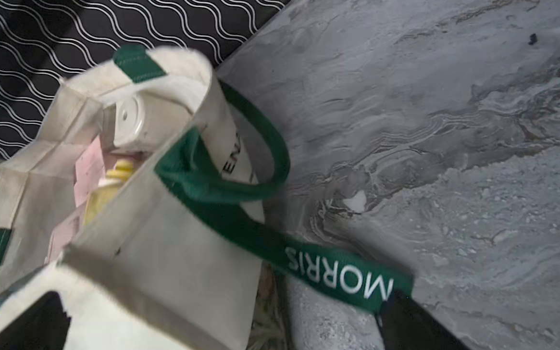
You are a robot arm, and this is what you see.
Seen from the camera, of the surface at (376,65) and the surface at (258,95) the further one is the surface at (258,95).
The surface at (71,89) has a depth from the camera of 35 centimeters.
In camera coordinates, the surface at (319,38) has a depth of 42 centimeters.
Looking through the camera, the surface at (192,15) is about 49 centimeters away.
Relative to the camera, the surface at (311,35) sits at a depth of 43 centimeters.
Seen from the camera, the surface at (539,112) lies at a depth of 26 centimeters.
